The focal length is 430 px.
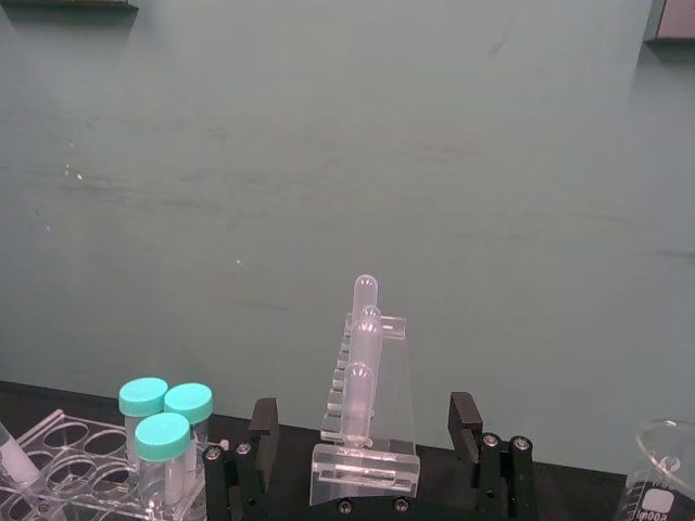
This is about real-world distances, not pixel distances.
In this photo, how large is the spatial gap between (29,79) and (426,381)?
93.3 cm

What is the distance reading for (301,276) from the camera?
0.81 metres

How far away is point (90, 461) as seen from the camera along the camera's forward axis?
0.36 m

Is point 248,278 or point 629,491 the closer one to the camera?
point 629,491

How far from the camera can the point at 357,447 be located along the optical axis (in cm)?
18.6

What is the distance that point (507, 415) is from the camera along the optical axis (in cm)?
84.9

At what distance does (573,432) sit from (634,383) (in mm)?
151

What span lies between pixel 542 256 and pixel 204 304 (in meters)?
0.64

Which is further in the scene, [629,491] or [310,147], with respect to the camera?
[310,147]

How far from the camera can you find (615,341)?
76.1 cm

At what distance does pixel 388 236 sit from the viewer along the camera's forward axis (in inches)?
30.04

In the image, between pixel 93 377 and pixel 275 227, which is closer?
pixel 275 227

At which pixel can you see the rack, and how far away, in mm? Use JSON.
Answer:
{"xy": [366, 435], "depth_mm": 193}

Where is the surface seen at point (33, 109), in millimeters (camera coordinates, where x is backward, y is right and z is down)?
(-784, -579, -283)

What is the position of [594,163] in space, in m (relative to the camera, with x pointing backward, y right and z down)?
(-0.675, 0.396, -0.157)

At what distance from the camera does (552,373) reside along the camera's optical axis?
2.635 feet

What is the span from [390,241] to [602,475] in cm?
45.8

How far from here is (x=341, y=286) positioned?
2.647ft
